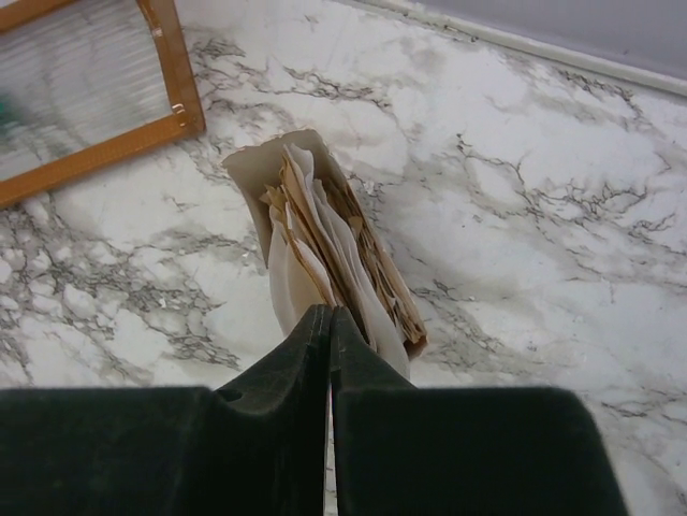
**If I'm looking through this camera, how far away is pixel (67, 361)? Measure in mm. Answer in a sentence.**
The camera's distance to pixel (67, 361) comes out to 376mm.

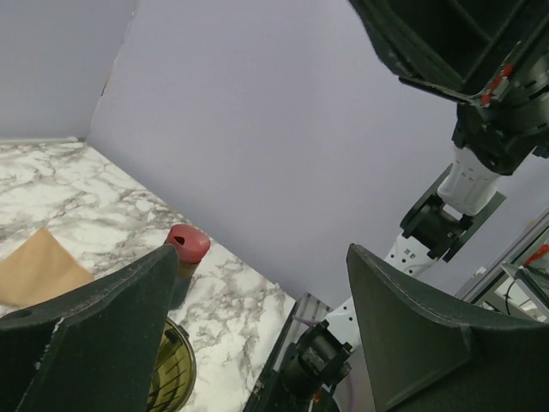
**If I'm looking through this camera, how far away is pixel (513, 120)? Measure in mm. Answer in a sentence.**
The camera's distance to pixel (513, 120) comes out to 240mm.

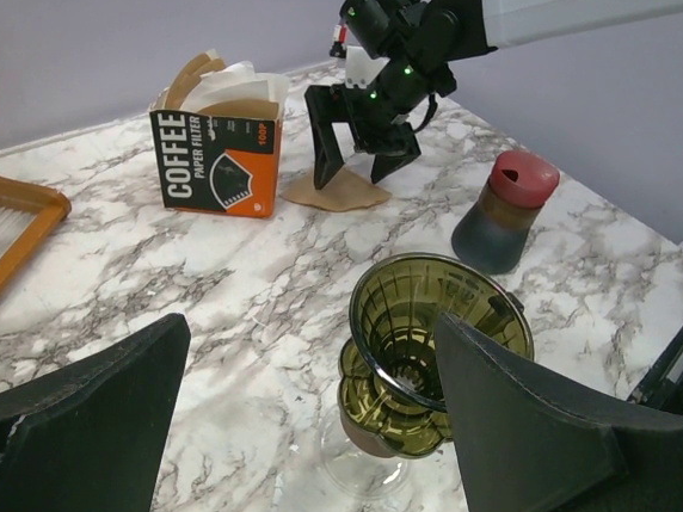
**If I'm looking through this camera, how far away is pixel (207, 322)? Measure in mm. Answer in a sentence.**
The camera's distance to pixel (207, 322) comes out to 479mm.

